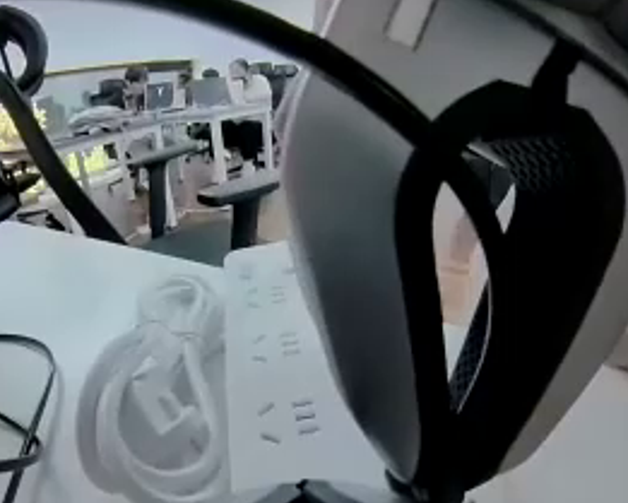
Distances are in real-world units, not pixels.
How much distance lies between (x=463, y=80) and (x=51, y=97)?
14.052ft

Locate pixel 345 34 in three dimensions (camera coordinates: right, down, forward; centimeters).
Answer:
(0.6, -4.3, 6.9)

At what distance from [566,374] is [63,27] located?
4.395 meters

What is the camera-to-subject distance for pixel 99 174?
3.071 metres

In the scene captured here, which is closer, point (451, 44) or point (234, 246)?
point (451, 44)

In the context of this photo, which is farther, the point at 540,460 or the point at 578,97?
the point at 540,460

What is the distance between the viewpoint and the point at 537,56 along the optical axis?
0.238 ft

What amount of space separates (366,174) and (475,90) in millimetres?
30

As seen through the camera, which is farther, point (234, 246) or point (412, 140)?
point (234, 246)

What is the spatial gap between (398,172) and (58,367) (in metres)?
0.224

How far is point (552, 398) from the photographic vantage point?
0.089 m

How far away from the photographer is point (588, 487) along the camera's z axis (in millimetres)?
117

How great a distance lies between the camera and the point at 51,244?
0.373m

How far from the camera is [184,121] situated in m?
2.486

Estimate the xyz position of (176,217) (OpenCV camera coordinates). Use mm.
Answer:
(-1020, -270, 2629)

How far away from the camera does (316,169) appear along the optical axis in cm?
7.4

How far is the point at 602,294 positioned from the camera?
8.4cm
